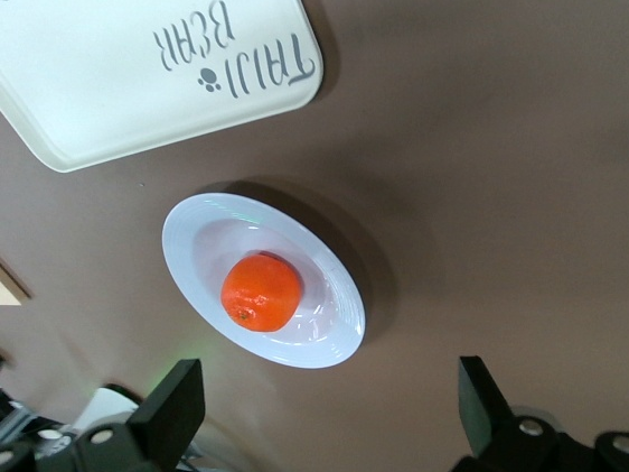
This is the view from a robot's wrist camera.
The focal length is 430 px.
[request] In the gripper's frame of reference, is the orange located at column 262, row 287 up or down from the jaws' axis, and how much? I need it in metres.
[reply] down by 0.040 metres
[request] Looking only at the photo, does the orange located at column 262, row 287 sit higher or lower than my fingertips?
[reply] higher
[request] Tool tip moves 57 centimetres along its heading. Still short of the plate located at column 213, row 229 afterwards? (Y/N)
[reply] N
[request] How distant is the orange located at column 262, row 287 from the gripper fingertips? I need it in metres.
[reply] 0.242 metres
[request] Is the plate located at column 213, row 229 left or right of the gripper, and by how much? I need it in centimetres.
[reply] left by 12.7 centimetres
